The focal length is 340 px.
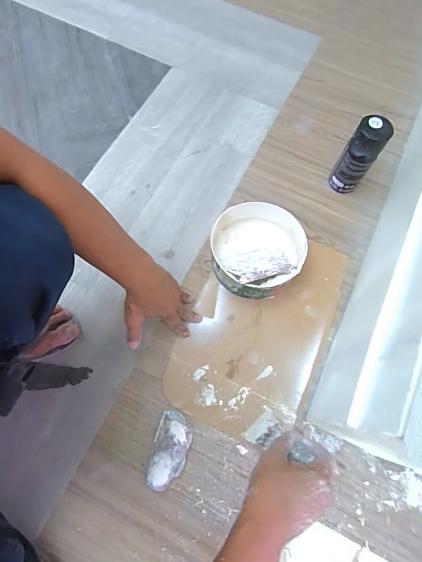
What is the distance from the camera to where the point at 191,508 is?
0.544 metres

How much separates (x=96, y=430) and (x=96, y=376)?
3.50 inches

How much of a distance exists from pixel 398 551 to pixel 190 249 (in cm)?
61.2

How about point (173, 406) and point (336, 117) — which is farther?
point (336, 117)

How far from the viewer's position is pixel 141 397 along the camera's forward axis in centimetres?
60.2

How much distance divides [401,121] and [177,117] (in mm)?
541

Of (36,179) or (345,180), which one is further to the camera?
(345,180)

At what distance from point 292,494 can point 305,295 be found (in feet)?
1.223

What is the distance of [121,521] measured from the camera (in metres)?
0.538

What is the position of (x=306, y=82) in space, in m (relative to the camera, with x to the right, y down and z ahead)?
(0.244, -0.506, 0.856)

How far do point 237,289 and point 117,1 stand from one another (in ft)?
2.938

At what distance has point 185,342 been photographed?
632mm

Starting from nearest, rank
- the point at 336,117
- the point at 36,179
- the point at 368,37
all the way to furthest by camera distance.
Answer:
the point at 36,179
the point at 336,117
the point at 368,37

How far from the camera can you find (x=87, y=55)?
86.8 centimetres

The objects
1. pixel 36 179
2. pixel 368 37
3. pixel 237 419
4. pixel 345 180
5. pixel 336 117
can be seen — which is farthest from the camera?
pixel 368 37

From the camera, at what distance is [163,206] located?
28.69 inches

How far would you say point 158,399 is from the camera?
1.967ft

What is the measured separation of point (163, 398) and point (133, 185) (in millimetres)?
449

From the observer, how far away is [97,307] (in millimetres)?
648

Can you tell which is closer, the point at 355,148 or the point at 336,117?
the point at 355,148

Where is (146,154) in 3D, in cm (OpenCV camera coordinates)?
(-14.7, -29.0, 77.9)

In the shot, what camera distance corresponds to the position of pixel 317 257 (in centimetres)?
69.1

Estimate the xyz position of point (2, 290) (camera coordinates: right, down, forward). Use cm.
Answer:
(-17.3, 0.8, 28.6)
